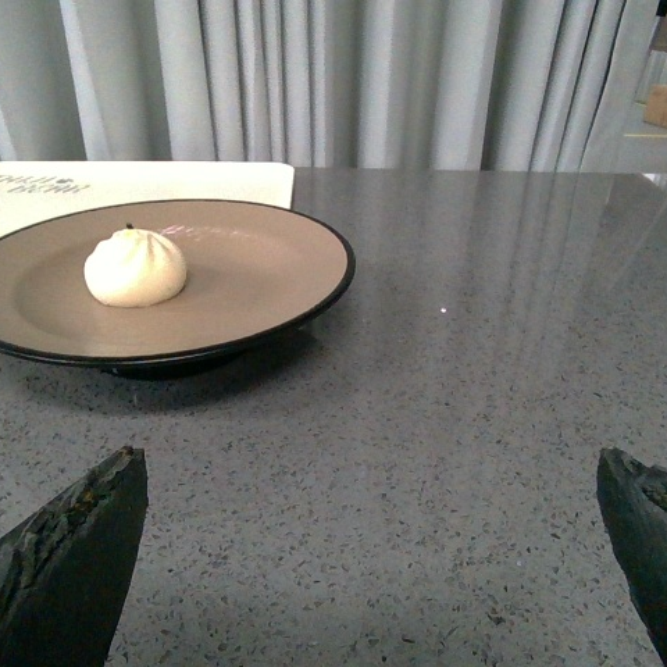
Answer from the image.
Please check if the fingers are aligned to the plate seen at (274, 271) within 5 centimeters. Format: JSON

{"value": false}

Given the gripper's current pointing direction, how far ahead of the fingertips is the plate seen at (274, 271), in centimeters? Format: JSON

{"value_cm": 25.7}

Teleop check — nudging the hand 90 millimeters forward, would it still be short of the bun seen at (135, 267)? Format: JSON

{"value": true}

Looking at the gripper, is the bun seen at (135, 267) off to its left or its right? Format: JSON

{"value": "left"}

